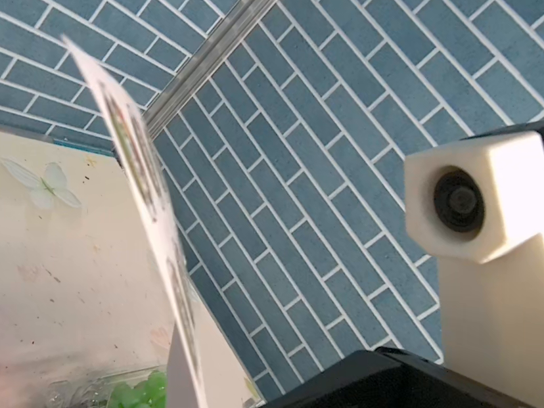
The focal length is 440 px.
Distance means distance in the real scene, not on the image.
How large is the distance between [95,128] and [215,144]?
20.9cm

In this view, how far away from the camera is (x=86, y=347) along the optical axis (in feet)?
1.470

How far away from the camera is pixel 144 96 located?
0.760 m

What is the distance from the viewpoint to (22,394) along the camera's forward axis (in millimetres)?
355

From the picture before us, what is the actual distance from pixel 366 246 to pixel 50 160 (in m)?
0.476

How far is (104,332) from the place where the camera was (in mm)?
482

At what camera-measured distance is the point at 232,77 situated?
74.9 cm

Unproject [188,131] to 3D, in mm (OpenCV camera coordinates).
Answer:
(-153, -118, 782)

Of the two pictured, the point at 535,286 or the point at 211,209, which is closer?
the point at 535,286

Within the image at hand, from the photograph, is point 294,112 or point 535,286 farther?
point 294,112

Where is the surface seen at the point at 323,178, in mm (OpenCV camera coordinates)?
(73, -33, 695)

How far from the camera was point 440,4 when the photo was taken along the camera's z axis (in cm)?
63.8

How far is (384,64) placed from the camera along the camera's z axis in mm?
664

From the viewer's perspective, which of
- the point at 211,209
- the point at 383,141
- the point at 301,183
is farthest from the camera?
the point at 211,209

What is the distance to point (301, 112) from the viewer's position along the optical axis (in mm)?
708

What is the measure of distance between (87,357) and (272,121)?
439 millimetres

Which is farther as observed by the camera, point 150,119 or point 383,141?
point 150,119

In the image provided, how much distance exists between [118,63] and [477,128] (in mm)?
509

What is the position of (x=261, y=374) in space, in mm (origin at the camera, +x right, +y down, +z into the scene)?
(-23, 273, 733)

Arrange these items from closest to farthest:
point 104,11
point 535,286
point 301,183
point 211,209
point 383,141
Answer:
point 535,286 < point 104,11 < point 383,141 < point 301,183 < point 211,209

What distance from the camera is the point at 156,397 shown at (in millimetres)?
376

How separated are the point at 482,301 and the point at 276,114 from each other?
609 millimetres

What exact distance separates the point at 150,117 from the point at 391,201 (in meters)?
0.436
